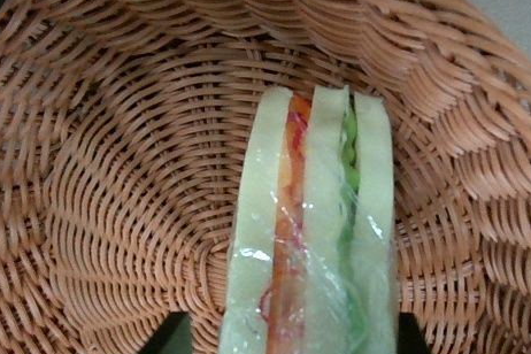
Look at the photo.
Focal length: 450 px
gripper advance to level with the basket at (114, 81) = 5.1cm
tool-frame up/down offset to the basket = 9.1cm up
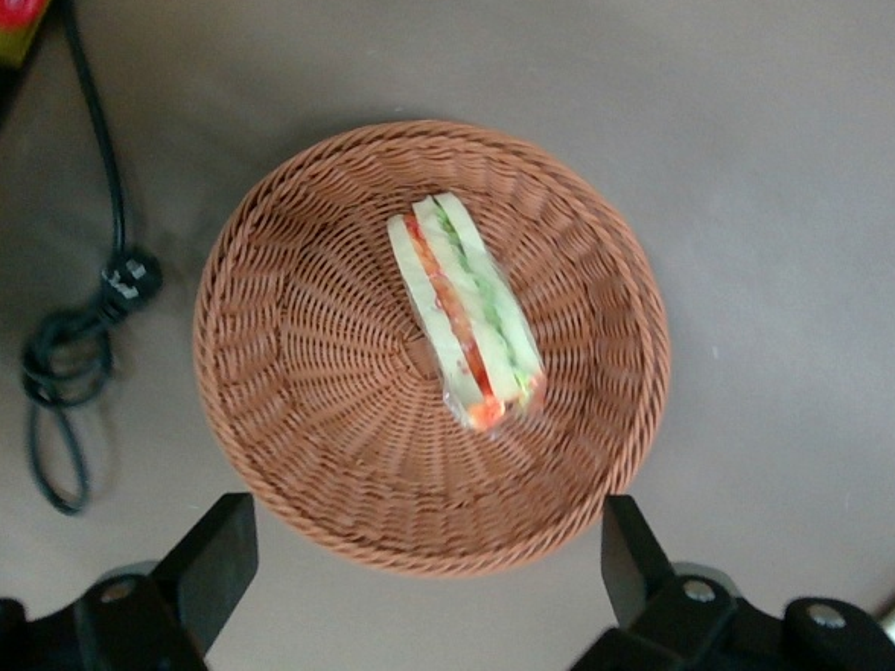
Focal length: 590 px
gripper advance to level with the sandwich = 15.3cm
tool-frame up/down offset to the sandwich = 2.6cm up
